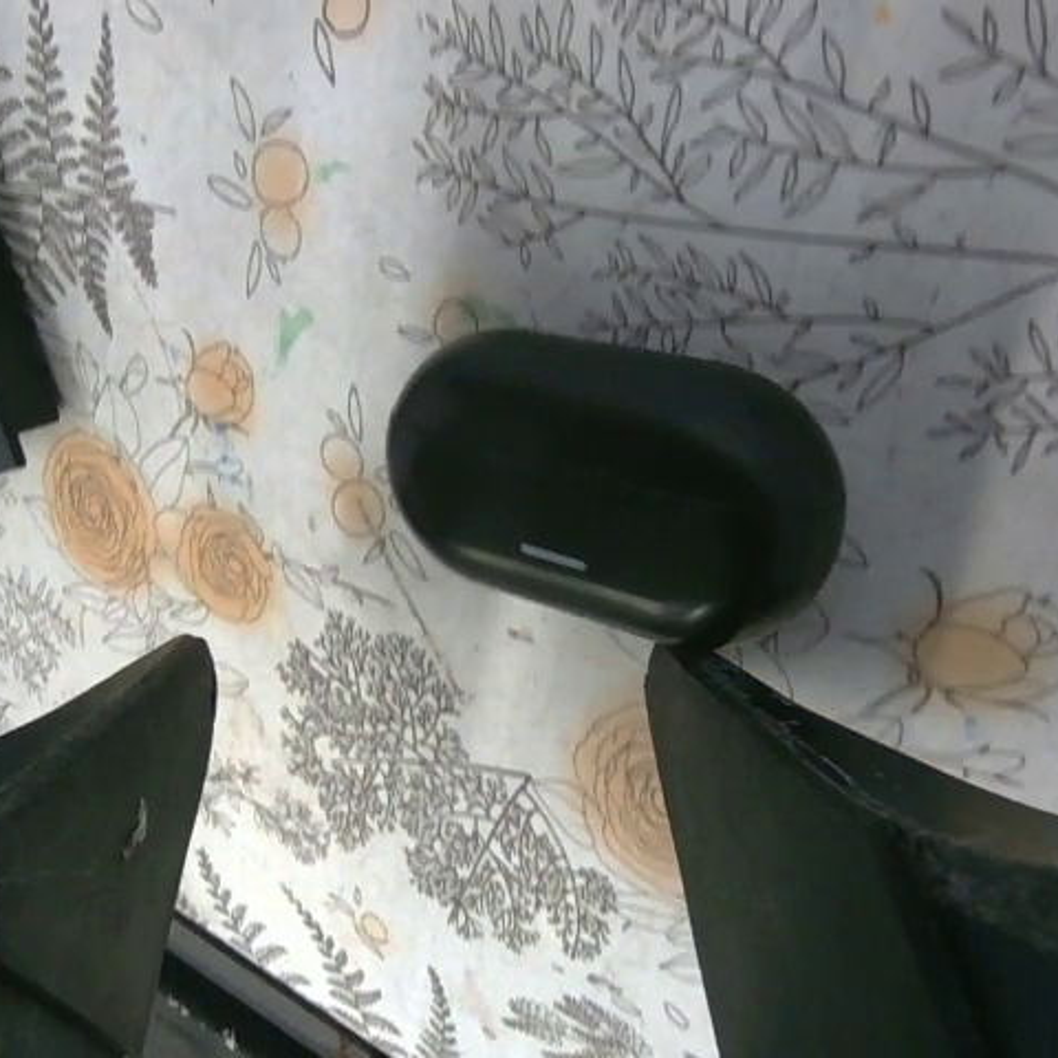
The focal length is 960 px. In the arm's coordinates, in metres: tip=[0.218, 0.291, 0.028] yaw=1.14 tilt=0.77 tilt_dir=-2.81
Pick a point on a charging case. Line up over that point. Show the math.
Charging case: pixel (616, 474)
Spot straight below the gripper: (508, 603)
Gap right in the picture ≈ 0.029 m
Gap up in the picture ≈ 0.033 m
Picture right, in the arm's axes = (cos(yaw), sin(yaw)) = (cos(1.14), sin(1.14)) = (0.418, 0.909)
Picture up, in the arm's axes = (-sin(yaw), cos(yaw)) = (-0.909, 0.418)
Move = gap right · picture right + gap up · picture up = 0.029 · (0.418, 0.909) + 0.033 · (-0.909, 0.418) = (-0.018, 0.040) m
New position = tip + move = (0.218, 0.291) + (-0.018, 0.040) = (0.200, 0.331) m
Length of the move = √((-0.018)² + 0.040²) = 0.044 m
Already lined up (within 0.02 m)? 0.044 ≥ 0.02, so no
